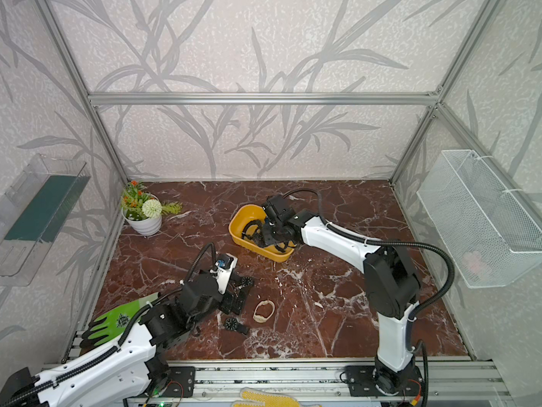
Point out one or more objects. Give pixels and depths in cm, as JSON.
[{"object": "beige strap watch", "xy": [260, 319], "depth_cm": 83.9}, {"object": "aluminium front rail", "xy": [165, 381], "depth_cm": 66.3}, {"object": "potted artificial plant", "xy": [142, 211], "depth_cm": 94.0}]
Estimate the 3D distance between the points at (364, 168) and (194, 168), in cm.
74.2
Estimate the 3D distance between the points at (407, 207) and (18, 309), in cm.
136.0
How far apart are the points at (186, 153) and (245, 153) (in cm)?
24.8
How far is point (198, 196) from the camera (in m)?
1.192
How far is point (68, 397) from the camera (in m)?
0.439
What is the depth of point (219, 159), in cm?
119.1
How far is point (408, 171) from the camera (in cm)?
118.1
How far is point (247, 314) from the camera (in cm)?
86.4
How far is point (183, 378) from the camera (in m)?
0.749
